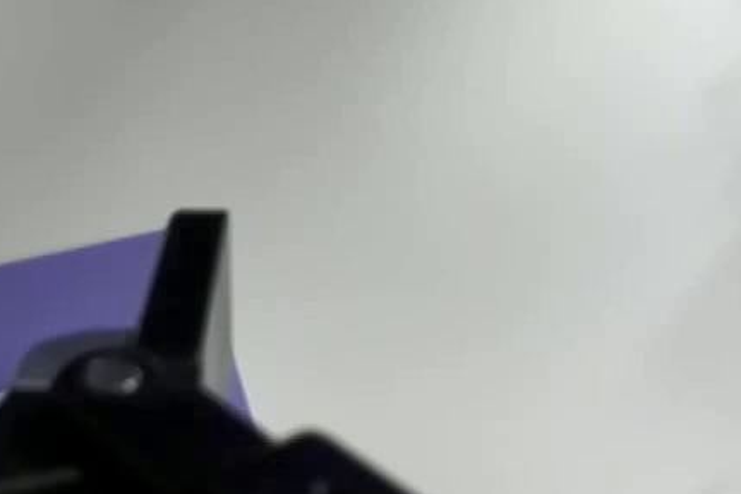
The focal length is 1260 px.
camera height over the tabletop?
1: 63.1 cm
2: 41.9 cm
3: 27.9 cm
1
